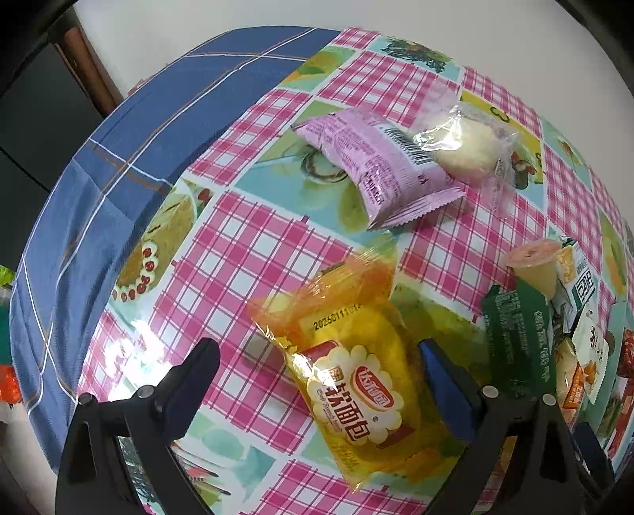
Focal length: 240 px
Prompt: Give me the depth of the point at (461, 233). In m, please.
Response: 0.144 metres

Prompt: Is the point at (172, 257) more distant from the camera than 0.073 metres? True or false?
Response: true

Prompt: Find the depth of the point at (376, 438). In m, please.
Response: 0.082 metres

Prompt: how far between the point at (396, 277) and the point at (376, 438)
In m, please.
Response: 0.087 metres

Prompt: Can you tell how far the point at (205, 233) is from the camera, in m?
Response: 0.147 metres

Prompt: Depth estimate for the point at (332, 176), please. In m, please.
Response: 0.156 metres

